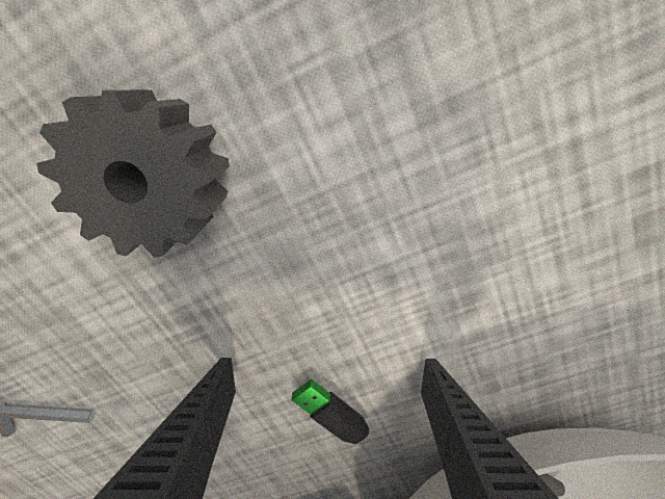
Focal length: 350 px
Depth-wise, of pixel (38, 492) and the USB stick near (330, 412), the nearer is the USB stick near (330, 412).
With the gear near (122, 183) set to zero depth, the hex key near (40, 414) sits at 52 mm.
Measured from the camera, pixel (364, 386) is 156 mm away.
